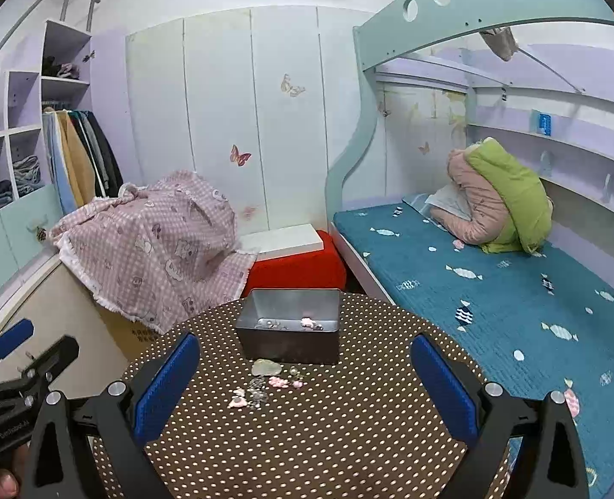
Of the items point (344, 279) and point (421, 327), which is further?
point (344, 279)

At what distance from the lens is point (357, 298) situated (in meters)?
0.481

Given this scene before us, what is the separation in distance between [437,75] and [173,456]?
2.117 meters

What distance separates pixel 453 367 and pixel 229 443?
0.953 feet

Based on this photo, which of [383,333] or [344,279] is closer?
[383,333]

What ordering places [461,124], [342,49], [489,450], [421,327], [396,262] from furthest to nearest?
[461,124] > [342,49] > [396,262] > [421,327] > [489,450]

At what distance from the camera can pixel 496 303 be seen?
2.551ft

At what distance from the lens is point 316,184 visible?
161.2 cm

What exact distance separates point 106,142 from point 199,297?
3.437 feet

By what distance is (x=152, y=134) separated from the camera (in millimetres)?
1254

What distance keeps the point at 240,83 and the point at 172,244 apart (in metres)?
1.002

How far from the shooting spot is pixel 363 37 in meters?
1.130

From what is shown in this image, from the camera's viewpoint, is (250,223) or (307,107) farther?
(250,223)

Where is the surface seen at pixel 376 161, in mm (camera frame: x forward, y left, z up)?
(1604, -451, 572)

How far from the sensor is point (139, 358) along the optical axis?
36.5cm

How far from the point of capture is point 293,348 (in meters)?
0.342

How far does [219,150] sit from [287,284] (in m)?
0.868

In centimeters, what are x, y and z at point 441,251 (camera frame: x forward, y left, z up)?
(115.5, -64.6, -0.3)

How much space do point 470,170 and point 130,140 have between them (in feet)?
6.167

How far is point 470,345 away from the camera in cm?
64.4

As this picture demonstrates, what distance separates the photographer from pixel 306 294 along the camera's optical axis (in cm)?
41.0

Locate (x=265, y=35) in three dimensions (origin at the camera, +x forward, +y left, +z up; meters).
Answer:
(1.146, 0.234, 1.247)

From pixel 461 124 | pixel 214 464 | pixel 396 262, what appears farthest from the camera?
pixel 461 124
